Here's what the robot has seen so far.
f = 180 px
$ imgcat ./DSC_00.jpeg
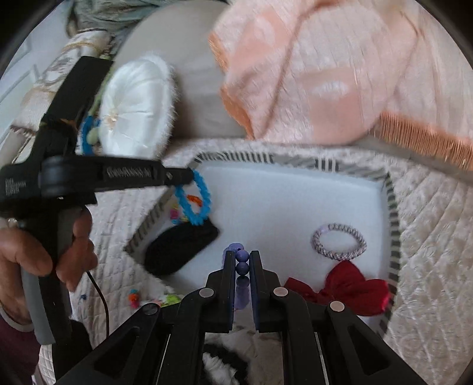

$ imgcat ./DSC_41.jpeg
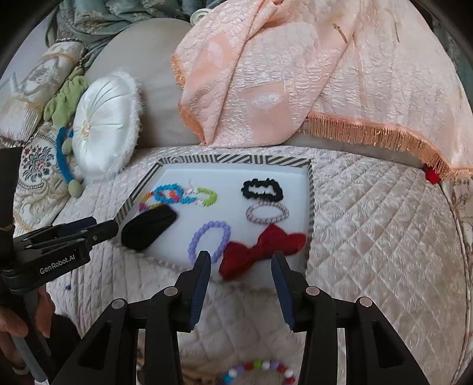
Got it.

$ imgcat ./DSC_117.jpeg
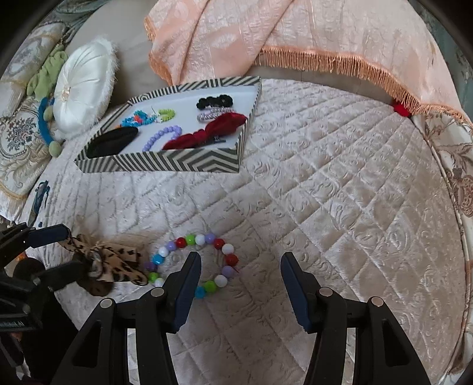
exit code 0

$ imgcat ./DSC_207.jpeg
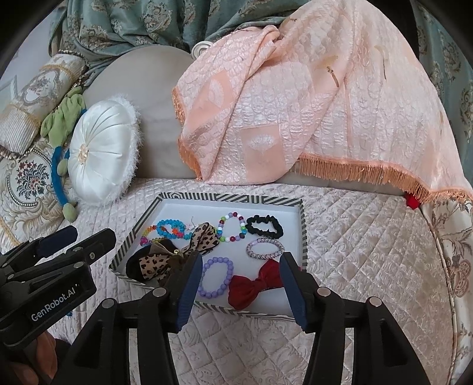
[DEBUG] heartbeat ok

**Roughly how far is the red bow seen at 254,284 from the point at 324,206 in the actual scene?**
9.4 in

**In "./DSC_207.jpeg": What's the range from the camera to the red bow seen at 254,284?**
9.6 in

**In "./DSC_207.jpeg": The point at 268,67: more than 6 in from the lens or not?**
yes

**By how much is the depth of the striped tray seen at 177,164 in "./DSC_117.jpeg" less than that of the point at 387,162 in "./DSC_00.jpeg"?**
1.6 in

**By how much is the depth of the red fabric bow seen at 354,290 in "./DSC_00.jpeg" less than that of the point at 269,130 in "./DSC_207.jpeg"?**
9.8 in

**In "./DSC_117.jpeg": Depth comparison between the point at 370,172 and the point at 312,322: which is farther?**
the point at 370,172

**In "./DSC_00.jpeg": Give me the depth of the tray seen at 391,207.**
6.3 in

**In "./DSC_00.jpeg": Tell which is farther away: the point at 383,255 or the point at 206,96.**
the point at 206,96

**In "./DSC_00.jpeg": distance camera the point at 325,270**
6.7 in

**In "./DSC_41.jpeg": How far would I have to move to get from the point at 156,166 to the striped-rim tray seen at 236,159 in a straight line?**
7.5 in

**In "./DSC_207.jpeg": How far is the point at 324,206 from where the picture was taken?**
14.6 in

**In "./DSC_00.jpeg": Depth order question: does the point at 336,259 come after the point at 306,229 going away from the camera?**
no

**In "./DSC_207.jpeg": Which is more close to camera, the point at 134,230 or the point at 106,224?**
the point at 134,230

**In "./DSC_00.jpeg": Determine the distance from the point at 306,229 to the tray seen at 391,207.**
4.5 in

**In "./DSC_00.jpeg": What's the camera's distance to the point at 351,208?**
8.1 in

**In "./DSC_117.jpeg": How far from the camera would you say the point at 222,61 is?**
12.9 in

